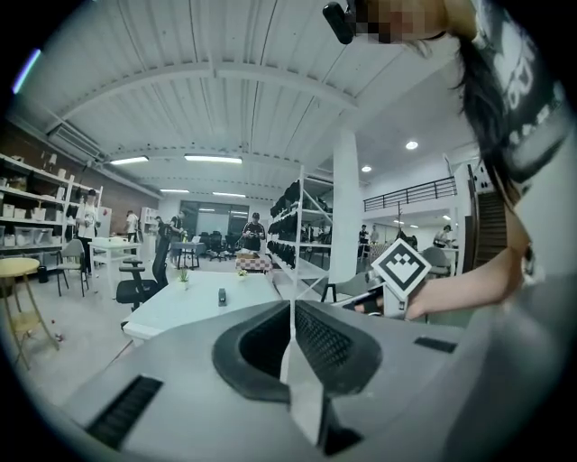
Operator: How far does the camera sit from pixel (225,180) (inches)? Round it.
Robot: 168 inches
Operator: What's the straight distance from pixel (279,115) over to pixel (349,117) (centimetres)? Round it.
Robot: 106 centimetres
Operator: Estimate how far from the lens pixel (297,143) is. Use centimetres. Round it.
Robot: 247 centimetres
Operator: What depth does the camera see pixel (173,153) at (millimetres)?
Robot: 2291 millimetres
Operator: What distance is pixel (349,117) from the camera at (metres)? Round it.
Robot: 1.44 metres
